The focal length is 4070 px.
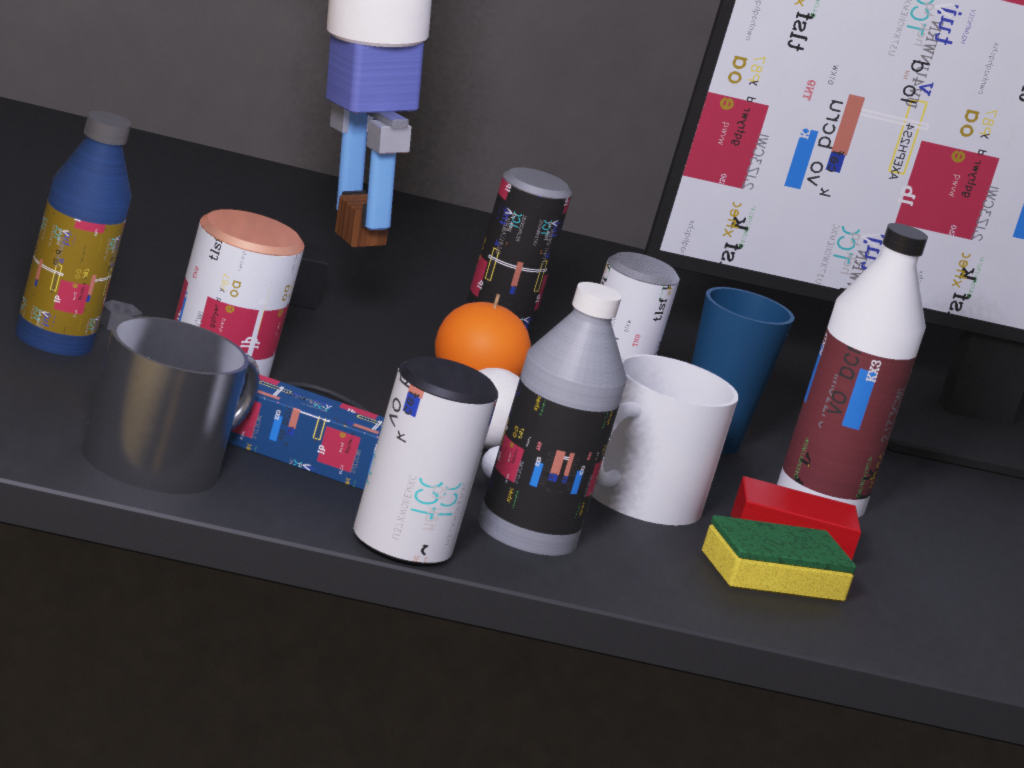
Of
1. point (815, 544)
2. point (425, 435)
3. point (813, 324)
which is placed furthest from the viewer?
point (813, 324)

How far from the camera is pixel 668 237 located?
3074 mm

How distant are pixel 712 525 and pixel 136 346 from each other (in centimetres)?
41.5

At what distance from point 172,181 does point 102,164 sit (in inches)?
18.14

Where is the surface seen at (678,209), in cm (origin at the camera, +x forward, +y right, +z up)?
(306.7, 12.5, 13.1)

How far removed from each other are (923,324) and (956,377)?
0.290 metres

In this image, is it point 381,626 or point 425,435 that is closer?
point 425,435

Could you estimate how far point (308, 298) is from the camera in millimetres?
3014

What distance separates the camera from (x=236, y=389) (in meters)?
2.612

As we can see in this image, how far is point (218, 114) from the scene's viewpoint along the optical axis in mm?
3318

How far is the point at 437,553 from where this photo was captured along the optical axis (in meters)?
2.610

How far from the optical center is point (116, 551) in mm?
3448

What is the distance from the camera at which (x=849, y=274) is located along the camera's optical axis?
10.195 feet

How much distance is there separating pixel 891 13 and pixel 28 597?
36.69 inches

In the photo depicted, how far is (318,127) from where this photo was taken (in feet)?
10.922

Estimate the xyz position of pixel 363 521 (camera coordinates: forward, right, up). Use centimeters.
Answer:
(261.2, -9.5, -8.8)

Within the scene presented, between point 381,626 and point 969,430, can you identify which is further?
point 381,626
